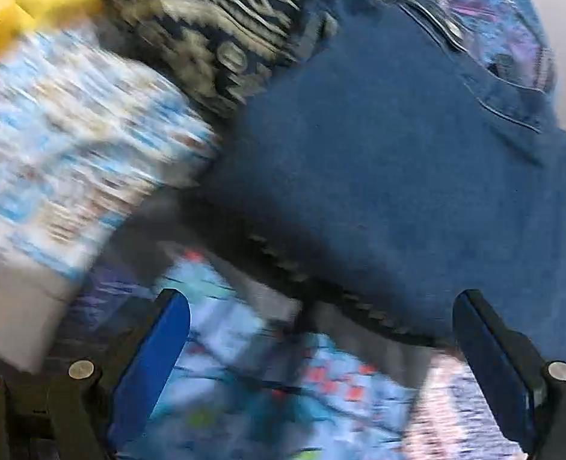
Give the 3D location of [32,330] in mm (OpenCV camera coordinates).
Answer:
(-98, 41, 116)

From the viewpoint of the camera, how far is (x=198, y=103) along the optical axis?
175mm

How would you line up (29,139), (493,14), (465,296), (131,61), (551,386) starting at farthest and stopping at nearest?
(493,14) → (131,61) → (29,139) → (465,296) → (551,386)

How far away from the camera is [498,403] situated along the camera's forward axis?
0.235 feet

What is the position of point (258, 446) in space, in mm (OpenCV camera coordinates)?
(-12, 90, 135)

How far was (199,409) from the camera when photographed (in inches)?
5.37

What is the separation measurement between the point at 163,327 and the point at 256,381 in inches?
2.82

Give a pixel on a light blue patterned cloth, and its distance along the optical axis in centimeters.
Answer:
(50, 168), 13.1 centimeters

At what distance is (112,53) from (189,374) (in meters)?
0.148

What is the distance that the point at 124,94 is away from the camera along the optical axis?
15.1 centimetres

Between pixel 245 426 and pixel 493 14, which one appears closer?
pixel 245 426

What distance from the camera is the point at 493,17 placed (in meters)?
0.415

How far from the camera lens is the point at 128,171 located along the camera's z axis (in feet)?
0.485

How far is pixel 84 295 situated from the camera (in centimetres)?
12.9

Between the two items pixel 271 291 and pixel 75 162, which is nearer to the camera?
pixel 75 162

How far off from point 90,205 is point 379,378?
0.156m

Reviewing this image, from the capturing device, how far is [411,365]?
0.596 feet

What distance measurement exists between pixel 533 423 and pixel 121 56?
8.13 inches

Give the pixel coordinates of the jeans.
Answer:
(399, 180)
